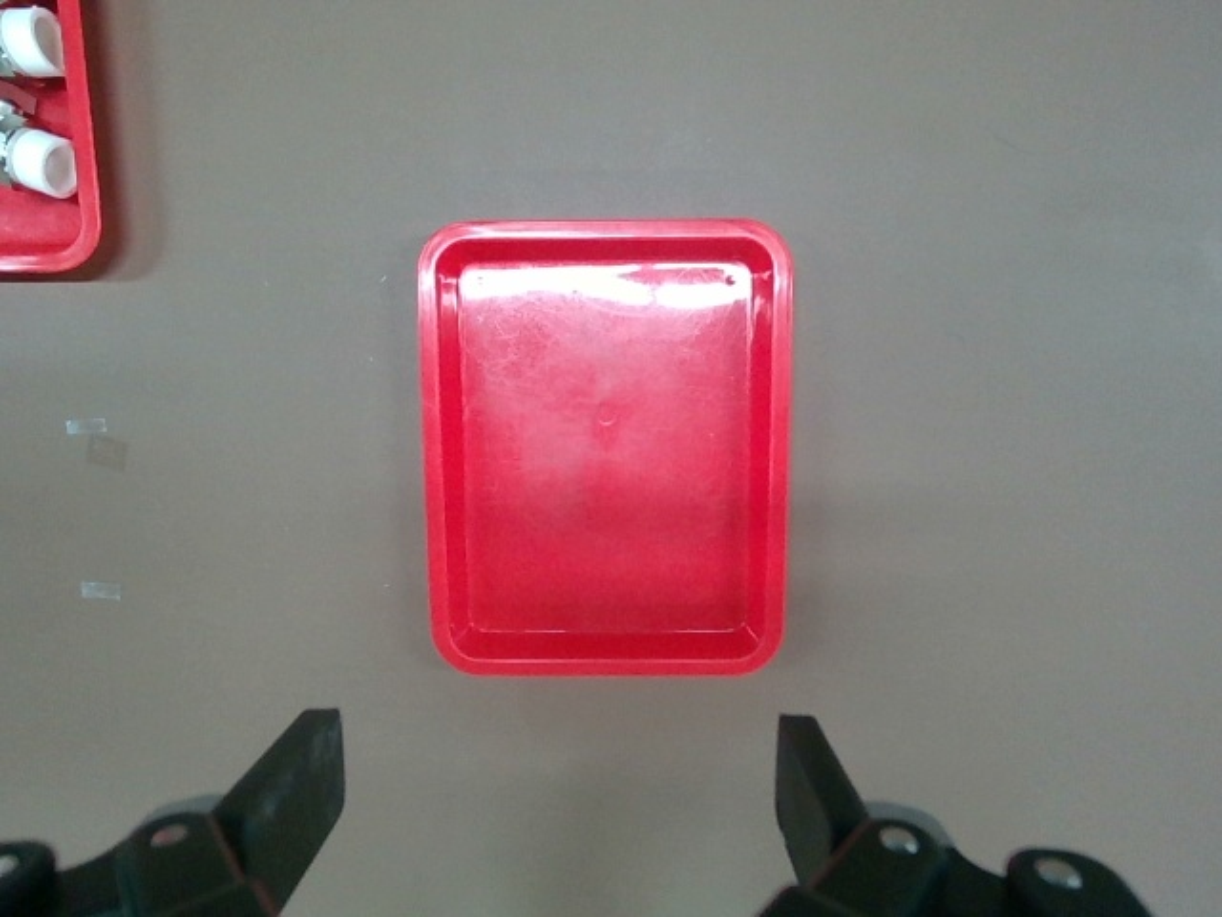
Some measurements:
Could a parallel gripper set to 10 centimetres close around the red tray at (604, 362)?
Answer: No
Camera distance of the red tray at (604, 362)? (in centimetres) Leave out the unit.
Answer: 55.5
